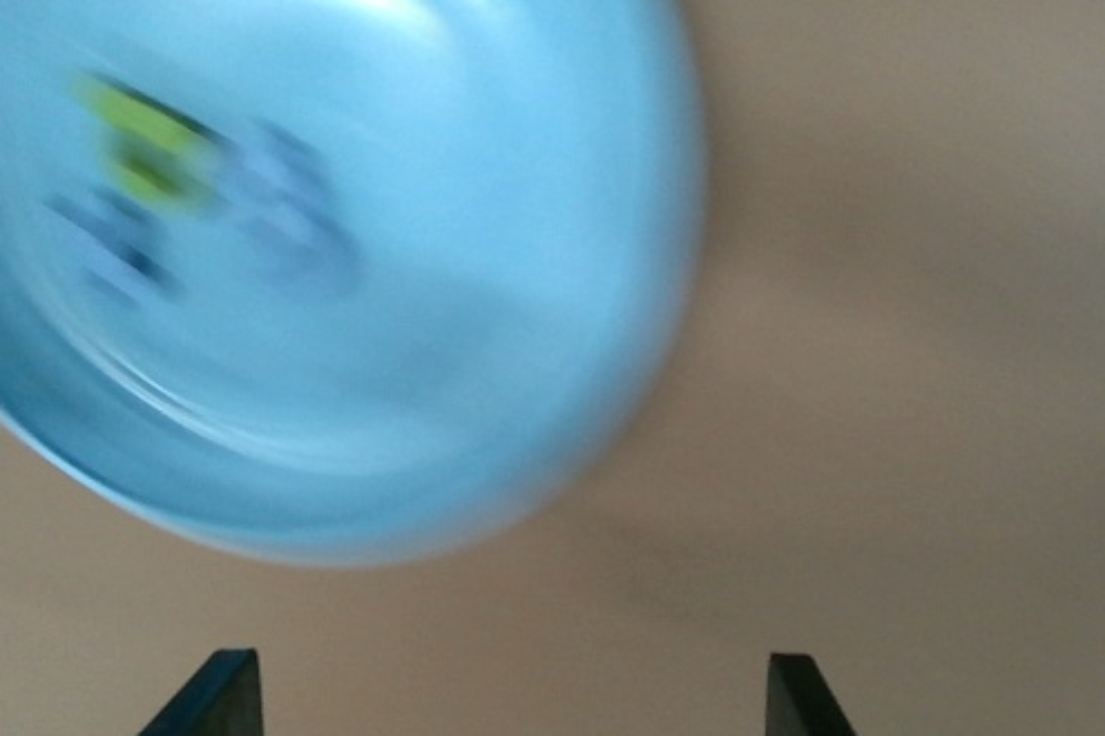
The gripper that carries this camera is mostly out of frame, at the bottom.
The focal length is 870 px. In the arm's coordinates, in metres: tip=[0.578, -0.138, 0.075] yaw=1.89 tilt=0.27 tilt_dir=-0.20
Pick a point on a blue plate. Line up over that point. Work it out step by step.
Blue plate: pixel (280, 163)
Spot straight below the gripper: (569, 507)
Gap right in the image ≈ -0.069 m
Gap up in the image ≈ 0.094 m
Image right, in the arm's axes = (cos(yaw), sin(yaw)) = (cos(1.89), sin(1.89)) = (-0.314, 0.949)
Image up, in the arm's axes = (-sin(yaw), cos(yaw)) = (-0.949, -0.314)
Move = gap right · image right + gap up · image up = -0.069 · (-0.314, 0.949) + 0.094 · (-0.949, -0.314) = (-0.068, -0.095) m
Target = tip + move = (0.578, -0.138) + (-0.068, -0.095) = (0.510, -0.233) m
Distance to move = √((-0.068)² + (-0.095)²) = 0.117 m
Already lined up (within 0.02 m)? 0.117 ≥ 0.02, so no
